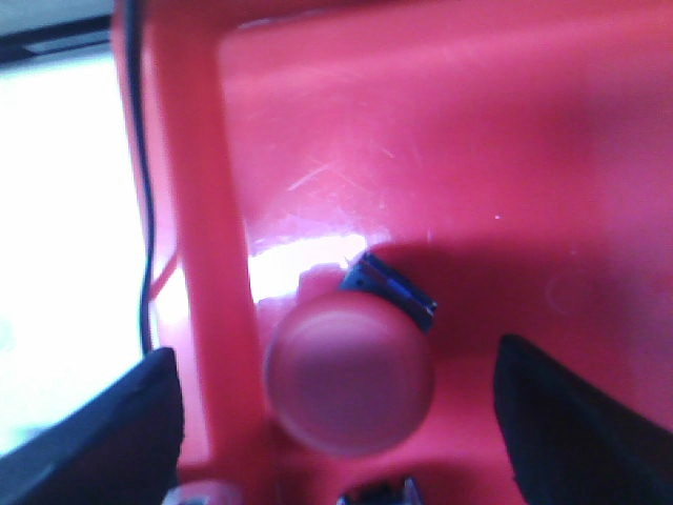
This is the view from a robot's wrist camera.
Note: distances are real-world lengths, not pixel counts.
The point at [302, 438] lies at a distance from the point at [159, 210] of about 8.6 centimeters.
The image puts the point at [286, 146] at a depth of 18.5 centimeters.
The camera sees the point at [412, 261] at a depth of 18.2 centimeters.
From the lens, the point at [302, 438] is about 11.4 centimeters away.
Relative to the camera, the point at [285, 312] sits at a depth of 18.9 centimeters.
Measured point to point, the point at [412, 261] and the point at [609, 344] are 7.1 centimeters apart.
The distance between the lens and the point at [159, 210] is 16.2 centimeters.
